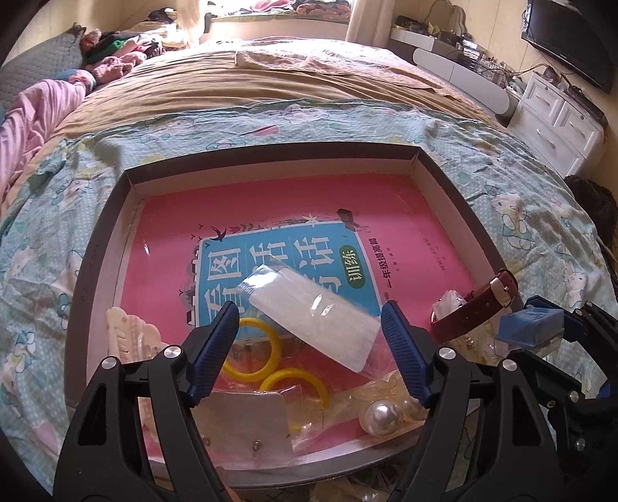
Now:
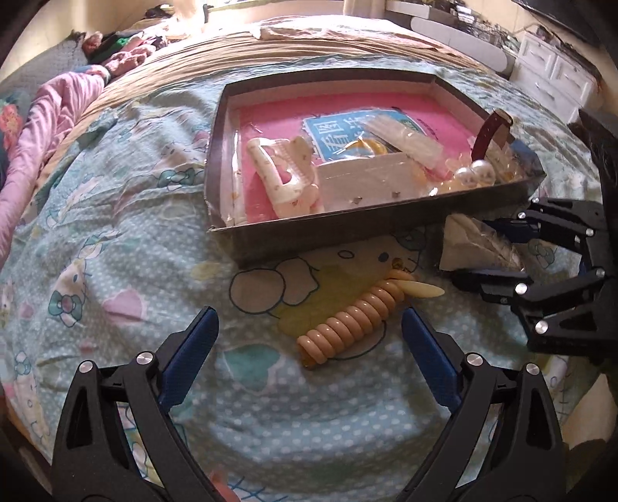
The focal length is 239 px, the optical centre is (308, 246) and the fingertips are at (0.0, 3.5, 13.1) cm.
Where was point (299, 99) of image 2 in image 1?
[223, 188]
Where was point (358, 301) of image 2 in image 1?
out of view
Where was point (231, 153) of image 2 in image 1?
[111, 292]
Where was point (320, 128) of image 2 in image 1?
[212, 266]
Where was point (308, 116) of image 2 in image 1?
[209, 234]
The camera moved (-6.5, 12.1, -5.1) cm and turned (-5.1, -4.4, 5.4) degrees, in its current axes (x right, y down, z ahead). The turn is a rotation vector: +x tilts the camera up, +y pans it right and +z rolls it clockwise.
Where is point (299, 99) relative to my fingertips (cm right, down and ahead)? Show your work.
Same point in image 1: (223, 188)
Lens distortion: too large to triangulate
Depth by eye ≈ 25.3 cm
Right of the camera ≈ -1.0 cm
Down from the camera ≈ -18.1 cm
From the fingertips = (right, down, depth) - fingertips = (-1.0, -18.1, 25.3) - (0.0, 3.5, 13.1) = (-1.0, -21.6, 12.2) cm
Would closing now pinch that exact spot? no
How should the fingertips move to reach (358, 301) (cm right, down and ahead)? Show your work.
Same point in image 1: out of view, so can't triangulate
Depth by eye ≈ 11.7 cm
Right of the camera = (x - centre x) · depth / focal length = (358 - 308) · 11.7 / 239 = 2.4 cm
Down from the camera = (y - centre y) · depth / focal length = (301 - 246) · 11.7 / 239 = 2.7 cm
From the fingertips = (right, down, depth) - fingertips = (2.4, 2.7, 11.7) - (0.0, 3.5, 13.1) = (2.4, -0.8, -1.4) cm
Would closing now pinch that exact spot? maybe
